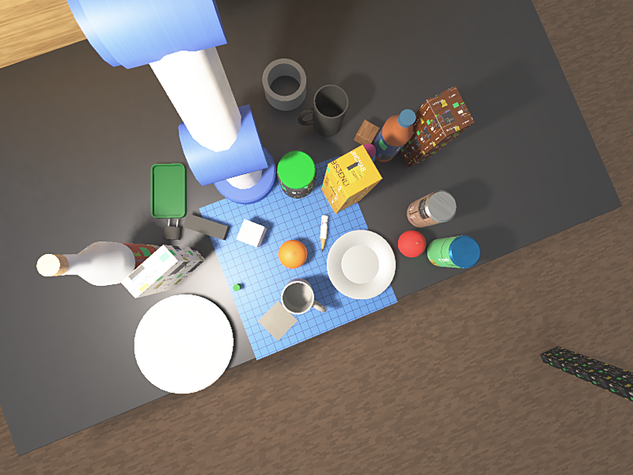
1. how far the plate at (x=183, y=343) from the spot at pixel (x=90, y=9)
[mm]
Around 625 mm.
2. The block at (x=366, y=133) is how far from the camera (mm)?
Around 732 mm.
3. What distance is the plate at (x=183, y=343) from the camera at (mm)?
Around 723 mm.
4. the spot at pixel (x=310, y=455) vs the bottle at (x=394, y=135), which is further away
The spot at pixel (x=310, y=455).
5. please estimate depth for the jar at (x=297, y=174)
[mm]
Around 648 mm.
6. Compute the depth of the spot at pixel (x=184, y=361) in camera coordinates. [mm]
Around 721 mm.
